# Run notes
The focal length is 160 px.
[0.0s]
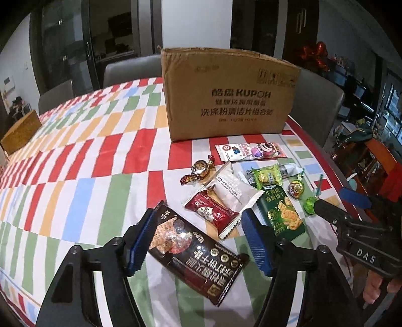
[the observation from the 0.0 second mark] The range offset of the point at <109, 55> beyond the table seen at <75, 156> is 80.9 in.
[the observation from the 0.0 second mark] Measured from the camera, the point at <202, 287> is 4.4 in away.
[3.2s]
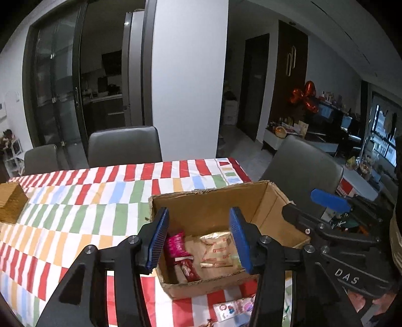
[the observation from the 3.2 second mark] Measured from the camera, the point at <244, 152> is 92.6 in away.
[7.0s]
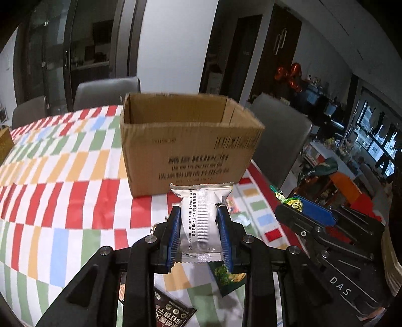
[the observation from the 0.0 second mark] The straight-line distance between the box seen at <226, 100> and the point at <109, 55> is 150.8 in.
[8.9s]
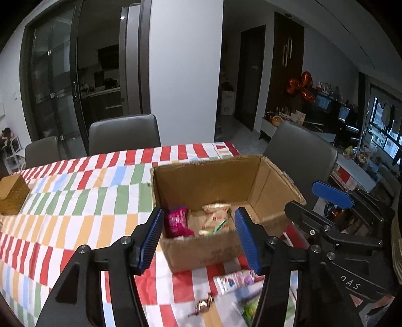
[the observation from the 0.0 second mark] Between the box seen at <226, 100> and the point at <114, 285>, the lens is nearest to the point at <114, 285>.
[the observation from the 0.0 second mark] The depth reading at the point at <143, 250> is 3.0 in.
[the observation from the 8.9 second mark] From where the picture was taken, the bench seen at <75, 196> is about 14.8 in away.
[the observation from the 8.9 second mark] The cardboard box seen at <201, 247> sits 7.2 in from the camera.
